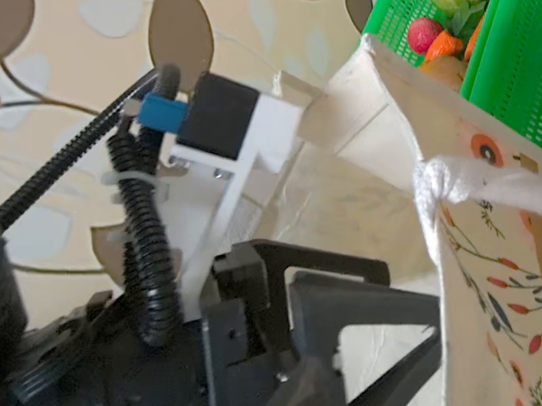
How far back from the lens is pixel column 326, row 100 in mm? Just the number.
272

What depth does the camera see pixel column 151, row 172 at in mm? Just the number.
240

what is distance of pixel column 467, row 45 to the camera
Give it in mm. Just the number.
633

